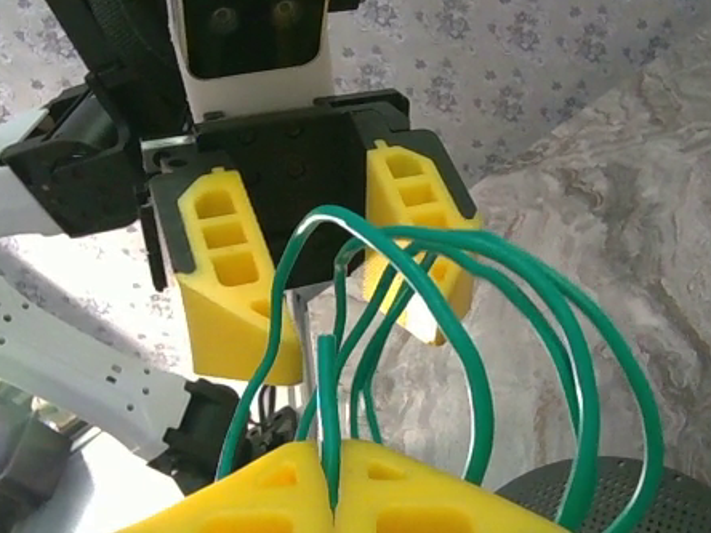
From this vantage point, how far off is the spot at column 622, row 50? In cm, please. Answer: 74.9 cm
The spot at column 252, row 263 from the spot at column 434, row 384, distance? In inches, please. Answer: 17.5 in
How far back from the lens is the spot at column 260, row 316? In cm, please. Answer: 15.5 cm
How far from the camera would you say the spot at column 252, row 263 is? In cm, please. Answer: 16.6 cm
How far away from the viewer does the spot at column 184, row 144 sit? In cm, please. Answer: 20.0 cm
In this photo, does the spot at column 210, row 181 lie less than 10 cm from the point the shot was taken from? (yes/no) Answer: no
